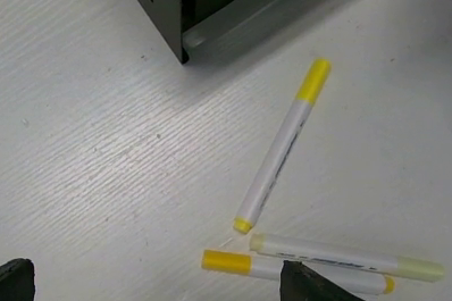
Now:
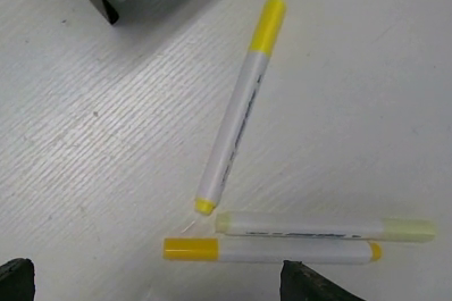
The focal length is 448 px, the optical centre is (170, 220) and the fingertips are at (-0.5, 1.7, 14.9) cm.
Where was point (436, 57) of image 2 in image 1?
out of view
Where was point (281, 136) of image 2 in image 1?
[315, 174]
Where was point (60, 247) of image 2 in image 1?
[112, 246]
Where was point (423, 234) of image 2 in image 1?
[432, 274]
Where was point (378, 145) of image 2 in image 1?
[399, 192]
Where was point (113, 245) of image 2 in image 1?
[158, 250]
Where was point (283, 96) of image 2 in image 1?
[320, 140]
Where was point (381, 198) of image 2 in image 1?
[397, 238]
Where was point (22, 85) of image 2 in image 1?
[99, 104]
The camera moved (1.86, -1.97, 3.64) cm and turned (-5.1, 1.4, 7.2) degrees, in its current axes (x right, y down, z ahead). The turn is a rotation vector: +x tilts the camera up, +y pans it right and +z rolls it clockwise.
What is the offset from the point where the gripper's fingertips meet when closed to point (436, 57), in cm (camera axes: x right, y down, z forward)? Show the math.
Match in image 1: out of view, so can't triangulate
Depth by eye ≈ 24.9 cm
Right of the camera ≈ 15.0 cm
Down from the camera ≈ -9.2 cm
Offset = (right, down, depth) - fingertips = (15.0, -9.2, 24.9) - (-0.5, 1.7, 14.9) = (15.5, -10.9, 10.0) cm
Would closing now pinch that exact spot? no
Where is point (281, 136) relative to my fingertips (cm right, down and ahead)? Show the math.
Match in image 1: (315, 174)
Lens distortion: small
With the camera's turn undone = (315, 174) rotated by (5.1, -1.4, -7.2) degrees = (296, 116)
Parallax in y = 116 - 136 = -20 px
Pixels from centre = 116 - 220 = -104 px
Depth = (focal length * move down - pixels from centre * move ahead) / parallax = (448 * (-1.97) - (-104) * 3.64) / (-20) = (-882.56 - (-378.56)) / (-20) = -504 / (-20) = 25.2 cm
Right of the camera = (x - centre x) * depth / focal length = (281 - 170) * 25.2 / 448 = 6.2 cm
Down from the camera = (y - centre y) * depth / focal length = (136 - 220) * 25.2 / 448 = -4.7 cm
Offset = (right, down, depth) - fingertips = (6.2, -4.7, 25.2) - (-0.5, 1.7, 14.9) = (6.7, -6.4, 10.3) cm
Would closing now pinch that exact spot? no
